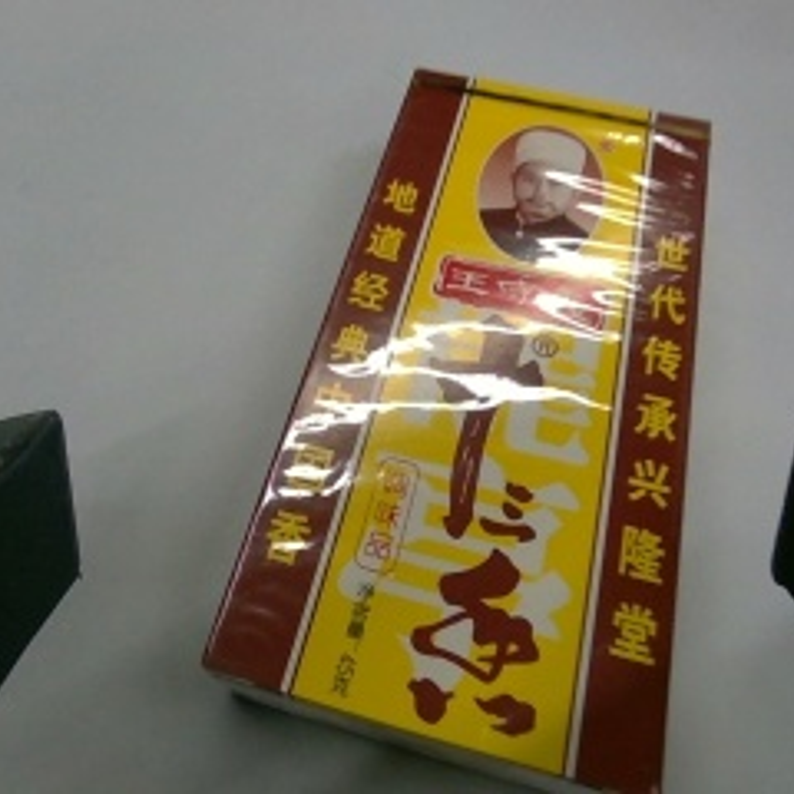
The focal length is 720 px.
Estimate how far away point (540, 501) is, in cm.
10.3
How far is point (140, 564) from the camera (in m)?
0.123
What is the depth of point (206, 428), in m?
0.134
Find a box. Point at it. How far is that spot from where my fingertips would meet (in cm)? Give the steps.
Where the fingertips would meet: pixel (412, 445), depth: about 11.4 cm
Box: pixel (451, 603), depth: about 9.7 cm
Ahead = object depth - fingertip depth = 9.7 - 11.4 = -1.7 cm
Right of the fingertips: about 0.4 cm
Down from the fingertips: about 2.0 cm
Distance = sqrt(ahead^2 + right^2 + down^2) = sqrt((-1.7)^2 + 0.4^2 + 2.0^2) = 2.7 cm
